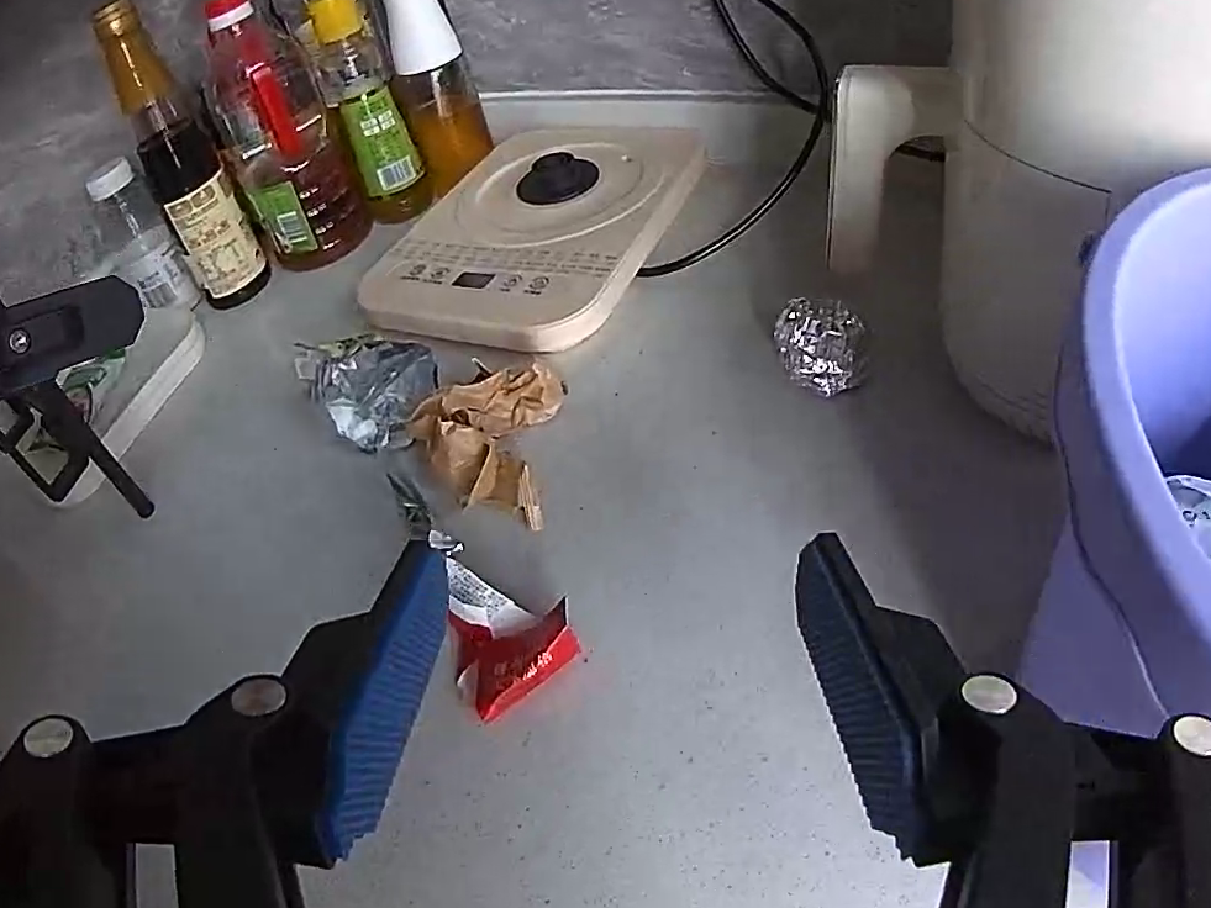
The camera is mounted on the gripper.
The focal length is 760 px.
Where in the image do you see the red wrapper, and how far from the camera (in cm)?
=> (511, 648), 26.8 cm
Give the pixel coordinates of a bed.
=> This image doesn't seem to have a bed in it.
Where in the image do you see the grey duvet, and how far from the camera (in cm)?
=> I can't tell, because I don't see any grey duvet.
Where in the image do you see a cream air fryer, and how far from the camera (in cm)?
=> (1173, 63), 16.9 cm
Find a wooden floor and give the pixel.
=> I don't see any wooden floor in this image.
To grasp the foil ball, what opening width is needed?
=> The breadth of the foil ball is about 4.3 cm.
Locate a purple bucket and estimate the distance from the camera (cm).
=> (1143, 618), 9.3 cm
